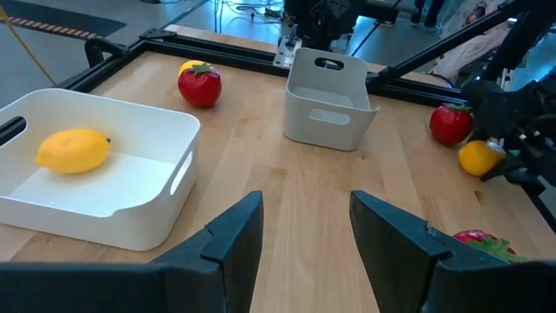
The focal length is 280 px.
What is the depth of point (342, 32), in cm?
53.6
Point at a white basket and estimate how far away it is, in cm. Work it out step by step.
Pixel: (74, 198)
Edge pixels: (79, 238), (106, 98)
Size in pixels = √((106 - 79)² + (238 - 98)²) = 143 px
Actual size ≈ 15.6 cm
Depth = focal length · actual size / size in pixels = 280 · 15.6 / 143 = 30.5 cm
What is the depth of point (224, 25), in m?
3.084
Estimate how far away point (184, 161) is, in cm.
28.1
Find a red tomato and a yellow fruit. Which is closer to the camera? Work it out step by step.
Red tomato: at (200, 83), depth ≈ 44.2 cm
Yellow fruit: at (74, 150), depth ≈ 30.7 cm
Compare the depths: 30.7 < 44.2
Closer to the camera: yellow fruit
